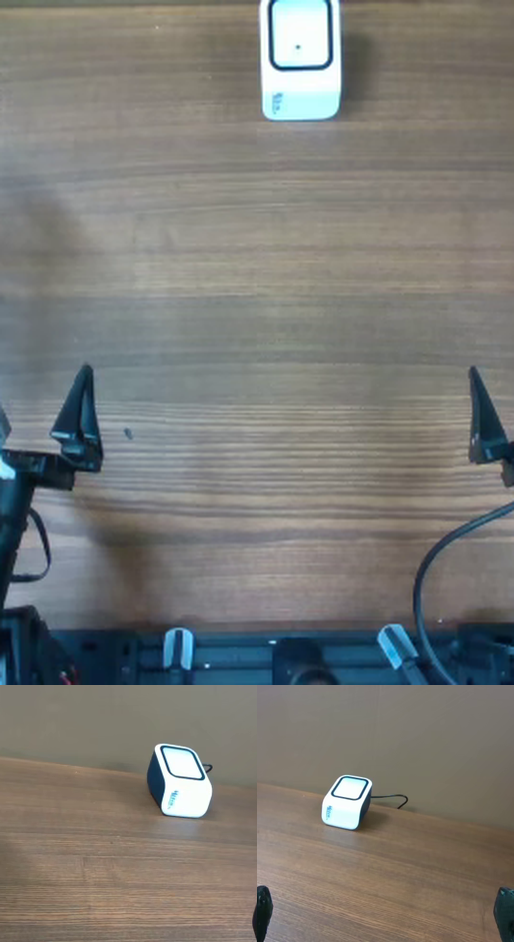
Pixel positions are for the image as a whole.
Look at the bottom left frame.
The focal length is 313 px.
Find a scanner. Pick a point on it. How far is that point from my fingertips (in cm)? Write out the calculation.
Where the fingertips would meet: pixel (95, 908), depth ≈ 9.5 cm
Scanner: pixel (180, 782), depth ≈ 51.5 cm
Ahead = object depth - fingertip depth = 51.5 - 9.5 = 42.0 cm
Right of the fingertips ≈ 13.5 cm
Down from the fingertips ≈ -5.8 cm
Straight-line distance = √(ahead² + right² + down²) = √(42.0² + 13.5² + (-5.8)²) = 44.5 cm
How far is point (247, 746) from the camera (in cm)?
70.6
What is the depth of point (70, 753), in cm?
64.8
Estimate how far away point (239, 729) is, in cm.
68.1
